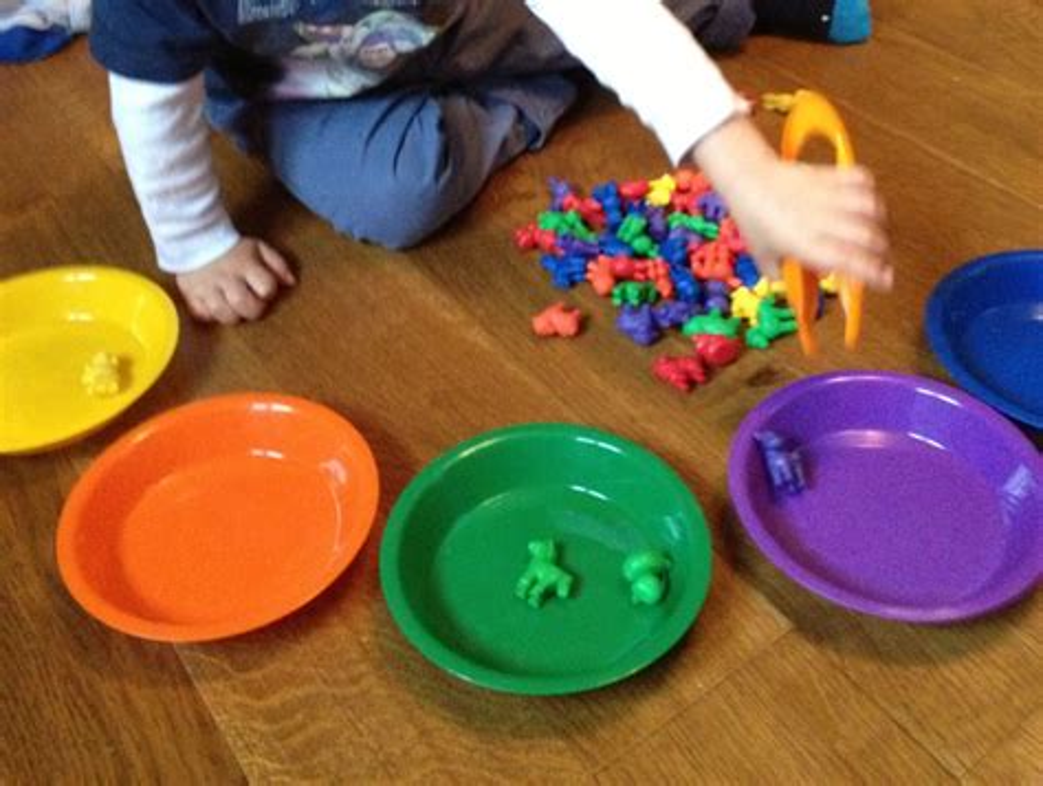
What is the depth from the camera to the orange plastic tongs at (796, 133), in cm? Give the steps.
Opposite edges: (798, 91), (813, 350)
Actual size across the line of sight ≈ 13.3 cm
Apparent size = √((813 - 798)² + (350 - 91)²) = 259 px
Focal length ≈ 1110 px
Distance from the camera = focal length × actual size / apparent size = 1110 × 13.3 / 259 = 57.0 cm
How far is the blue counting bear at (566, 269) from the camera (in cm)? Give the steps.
Opposite edges: (539, 262), (587, 262)
Actual size across the line of sight ≈ 3.5 cm
Apparent size = 587 - 539 = 48 px
Distance from the camera = focal length × actual size / apparent size = 1110 × 3.5 / 48 = 80.9 cm
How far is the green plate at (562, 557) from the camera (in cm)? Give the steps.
Opposite edges: (378, 559), (712, 559)
Actual size across the line of sight ≈ 18.7 cm
Apparent size = 712 - 378 = 334 px
Distance from the camera = focal length × actual size / apparent size = 1110 × 18.7 / 334 = 62.1 cm
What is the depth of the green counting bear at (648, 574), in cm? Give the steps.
Opposite edges: (645, 549), (645, 605)
Actual size across the line of sight ≈ 3.0 cm
Apparent size = 605 - 549 = 56 px
Distance from the camera = focal length × actual size / apparent size = 1110 × 3.0 / 56 = 59.5 cm
